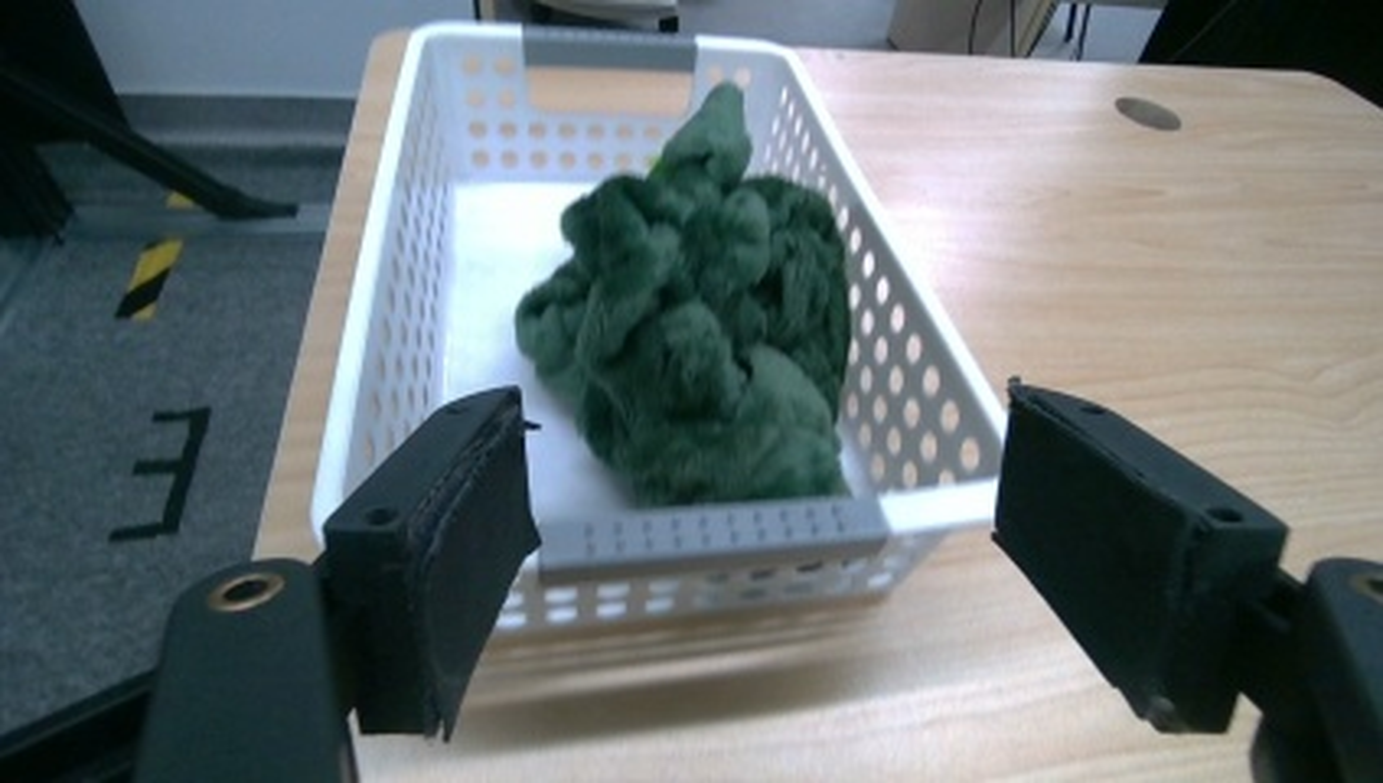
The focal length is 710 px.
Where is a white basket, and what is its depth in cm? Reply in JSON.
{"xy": [497, 154], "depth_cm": 34.6}
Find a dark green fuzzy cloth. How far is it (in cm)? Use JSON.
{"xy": [683, 327], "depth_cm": 19.4}
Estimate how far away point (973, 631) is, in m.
0.23
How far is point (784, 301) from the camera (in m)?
0.25
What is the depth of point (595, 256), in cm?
22.4
